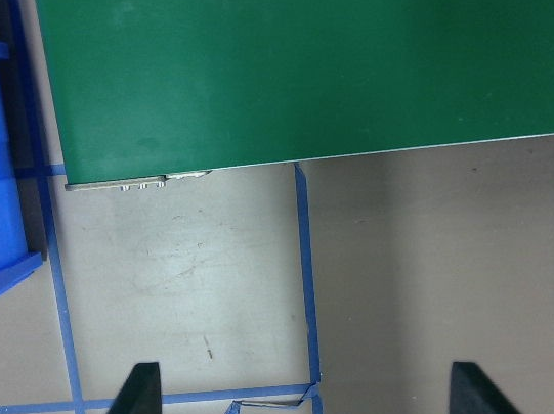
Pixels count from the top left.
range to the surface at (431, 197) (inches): 18
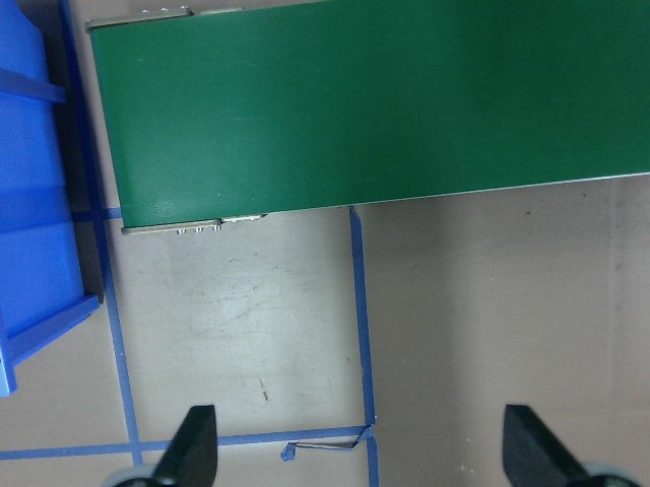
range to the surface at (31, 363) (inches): 18
